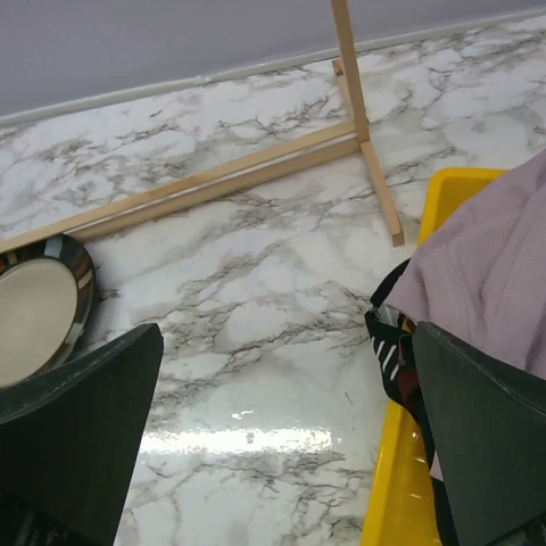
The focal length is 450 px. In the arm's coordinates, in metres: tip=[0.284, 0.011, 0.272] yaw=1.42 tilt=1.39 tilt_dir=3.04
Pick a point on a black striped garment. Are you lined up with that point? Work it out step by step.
Black striped garment: at (391, 341)
Where the gripper would land if lowered vertically: (378, 446)
Gap right in the image ≈ 0.025 m
Gap up in the image ≈ 0.061 m
Image right, in the arm's axes = (cos(yaw), sin(yaw)) = (cos(1.42), sin(1.42)) = (0.150, 0.989)
Image up, in the arm's axes = (-sin(yaw), cos(yaw)) = (-0.989, 0.150)
Move = gap right × image right + gap up × image up = 0.025 × (0.150, 0.989) + 0.061 × (-0.989, 0.150) = (-0.057, 0.034) m
Target = tip + move = (0.284, 0.011) + (-0.057, 0.034) = (0.227, 0.045) m
Distance to move = √((-0.057)² + 0.034²) = 0.066 m
Lined up (within 0.02 m)? 0.066 ≥ 0.02, so no
